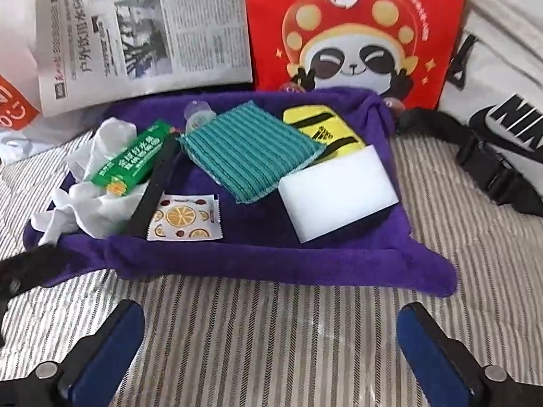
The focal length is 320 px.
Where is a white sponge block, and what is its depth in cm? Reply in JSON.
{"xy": [330, 195], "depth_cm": 23.3}
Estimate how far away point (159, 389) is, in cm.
20.3
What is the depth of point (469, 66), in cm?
27.5
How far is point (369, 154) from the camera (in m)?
0.240
